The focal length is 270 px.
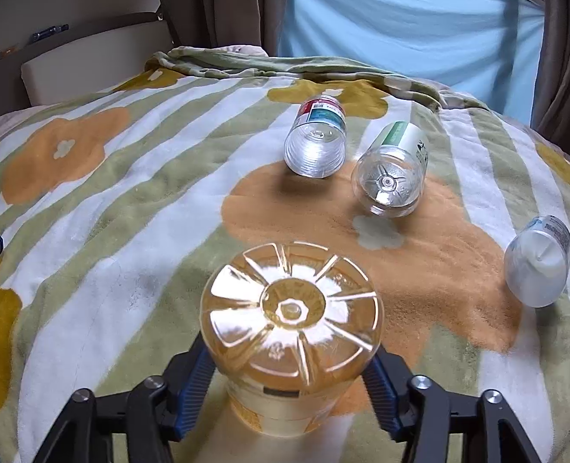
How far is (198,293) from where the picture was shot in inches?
6.35

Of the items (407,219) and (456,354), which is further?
(407,219)

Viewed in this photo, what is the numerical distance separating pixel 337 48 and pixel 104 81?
0.891m

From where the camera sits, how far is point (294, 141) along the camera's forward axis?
0.247m

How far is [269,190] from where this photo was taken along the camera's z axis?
25.2 centimetres

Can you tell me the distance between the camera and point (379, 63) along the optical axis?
855 mm

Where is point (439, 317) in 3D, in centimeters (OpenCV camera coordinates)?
(9.9, 5.2, 14.1)

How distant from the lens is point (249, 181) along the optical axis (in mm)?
264

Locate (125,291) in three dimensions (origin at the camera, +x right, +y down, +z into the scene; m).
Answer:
(-0.111, 0.039, 0.157)

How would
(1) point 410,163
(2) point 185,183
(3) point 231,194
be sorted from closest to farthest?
(1) point 410,163 < (3) point 231,194 < (2) point 185,183

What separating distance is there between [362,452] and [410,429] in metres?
0.062

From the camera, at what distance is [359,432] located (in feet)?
0.320

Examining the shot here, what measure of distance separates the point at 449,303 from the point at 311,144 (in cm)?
18.3

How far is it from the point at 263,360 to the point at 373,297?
0.041 m

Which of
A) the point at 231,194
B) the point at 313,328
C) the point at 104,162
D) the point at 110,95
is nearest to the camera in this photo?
the point at 313,328

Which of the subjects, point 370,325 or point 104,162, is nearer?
point 370,325

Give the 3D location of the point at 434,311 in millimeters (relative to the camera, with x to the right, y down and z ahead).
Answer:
(95, 48, 144)

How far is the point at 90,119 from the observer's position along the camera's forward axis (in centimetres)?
40.6

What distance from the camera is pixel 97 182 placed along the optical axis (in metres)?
0.292

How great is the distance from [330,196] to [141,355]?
0.664 feet

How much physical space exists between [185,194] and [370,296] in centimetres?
22.0

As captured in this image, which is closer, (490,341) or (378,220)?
(490,341)

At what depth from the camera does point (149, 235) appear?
0.202 m
